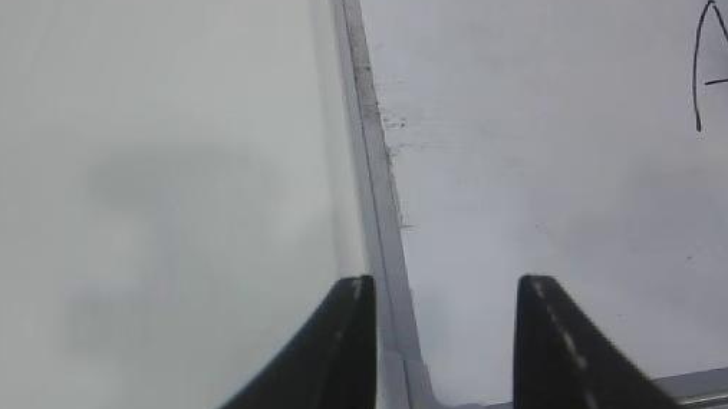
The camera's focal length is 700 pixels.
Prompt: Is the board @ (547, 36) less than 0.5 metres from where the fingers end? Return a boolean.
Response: true

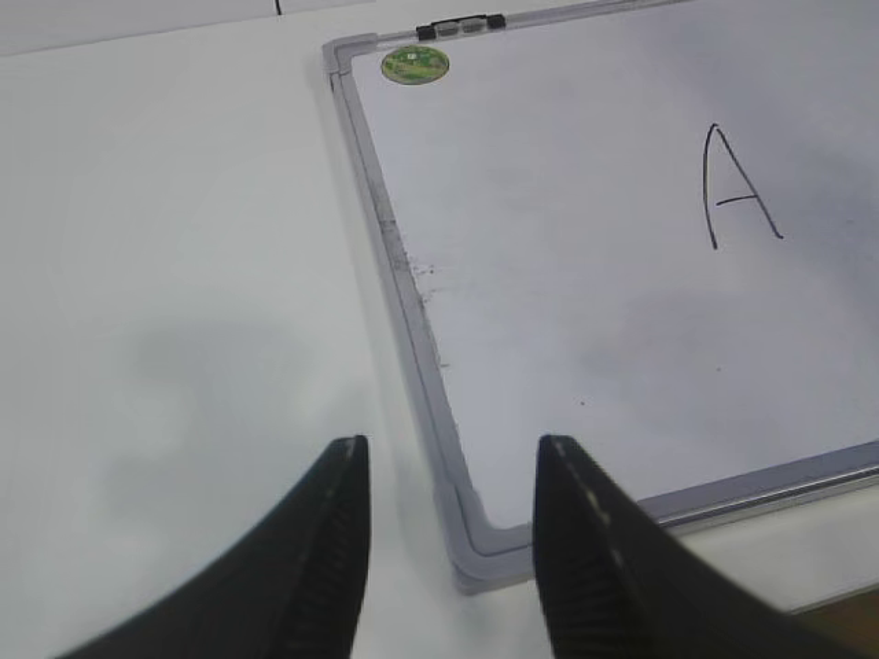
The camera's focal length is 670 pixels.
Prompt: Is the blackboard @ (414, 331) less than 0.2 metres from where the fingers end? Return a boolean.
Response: false

